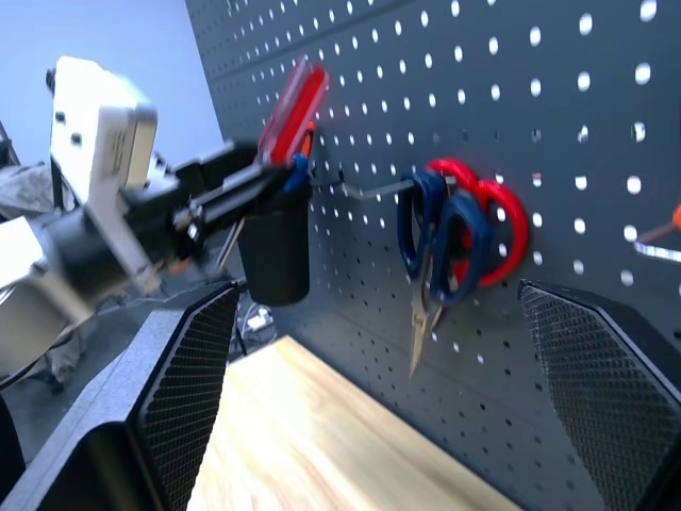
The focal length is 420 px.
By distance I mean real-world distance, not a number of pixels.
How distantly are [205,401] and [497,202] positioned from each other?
0.21m

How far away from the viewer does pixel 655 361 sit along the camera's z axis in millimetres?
65

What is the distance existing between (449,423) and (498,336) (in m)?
0.14

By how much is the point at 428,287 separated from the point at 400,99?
13.7cm

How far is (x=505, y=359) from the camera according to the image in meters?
0.29

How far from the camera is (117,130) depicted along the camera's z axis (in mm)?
179

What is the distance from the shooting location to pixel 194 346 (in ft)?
0.25

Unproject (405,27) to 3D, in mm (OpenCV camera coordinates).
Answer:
(43, -143, 257)

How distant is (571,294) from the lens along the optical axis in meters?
0.09

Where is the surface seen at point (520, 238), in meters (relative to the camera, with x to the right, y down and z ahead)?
(0.104, -0.010, 0.236)

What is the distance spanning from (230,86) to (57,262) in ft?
1.22

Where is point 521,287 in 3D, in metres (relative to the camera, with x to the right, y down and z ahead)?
(0.048, 0.008, 0.108)

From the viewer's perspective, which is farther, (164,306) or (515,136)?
(515,136)

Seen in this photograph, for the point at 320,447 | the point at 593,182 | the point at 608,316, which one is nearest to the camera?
the point at 608,316

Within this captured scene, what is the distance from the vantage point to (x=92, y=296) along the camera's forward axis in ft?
0.73

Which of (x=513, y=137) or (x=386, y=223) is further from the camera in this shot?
(x=386, y=223)

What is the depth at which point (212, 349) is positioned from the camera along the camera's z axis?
0.09 m

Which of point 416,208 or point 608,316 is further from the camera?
point 416,208

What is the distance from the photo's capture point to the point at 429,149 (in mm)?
277

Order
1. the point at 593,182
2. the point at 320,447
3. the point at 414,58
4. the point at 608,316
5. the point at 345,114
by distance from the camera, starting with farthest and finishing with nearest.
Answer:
1. the point at 320,447
2. the point at 345,114
3. the point at 414,58
4. the point at 593,182
5. the point at 608,316

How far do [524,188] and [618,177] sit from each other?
48mm

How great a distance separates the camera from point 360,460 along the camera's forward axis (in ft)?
1.35

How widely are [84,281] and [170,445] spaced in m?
0.18
